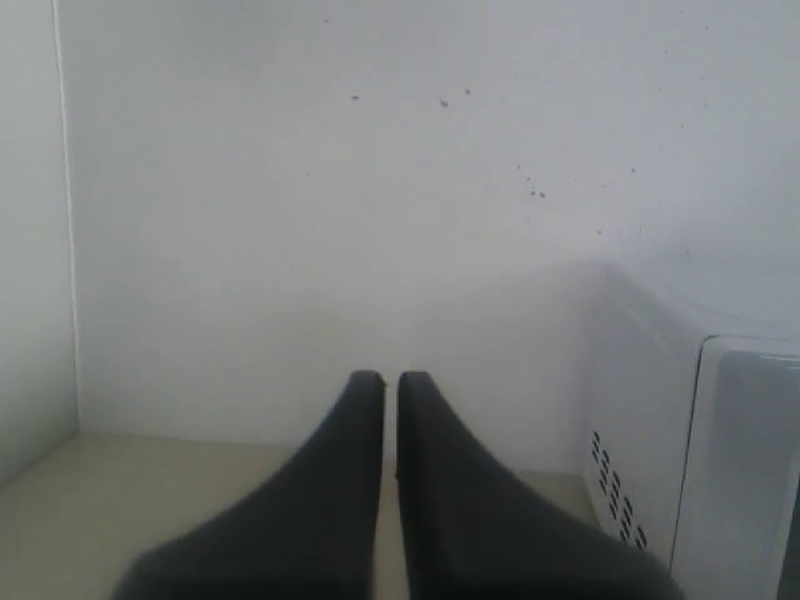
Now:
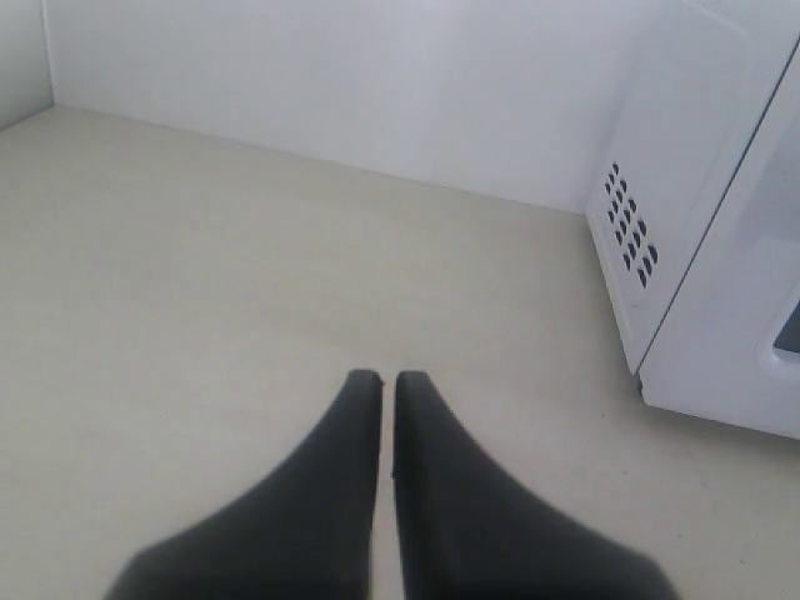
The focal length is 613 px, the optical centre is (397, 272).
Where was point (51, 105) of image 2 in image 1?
[77, 431]
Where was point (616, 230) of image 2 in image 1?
[609, 502]
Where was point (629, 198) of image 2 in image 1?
[613, 471]
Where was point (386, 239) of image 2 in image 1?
hidden
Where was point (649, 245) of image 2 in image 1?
[637, 526]
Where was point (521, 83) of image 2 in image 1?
[496, 365]
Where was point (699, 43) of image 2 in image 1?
[634, 338]
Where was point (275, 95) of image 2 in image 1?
[280, 397]
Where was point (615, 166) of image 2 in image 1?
[596, 435]
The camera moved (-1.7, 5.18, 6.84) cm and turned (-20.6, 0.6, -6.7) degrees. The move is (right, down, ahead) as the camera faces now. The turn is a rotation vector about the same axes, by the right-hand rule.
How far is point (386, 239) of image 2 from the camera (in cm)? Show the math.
Same point in image 1: hidden, so can't triangulate
Estimated depth ≈ 55.0 cm
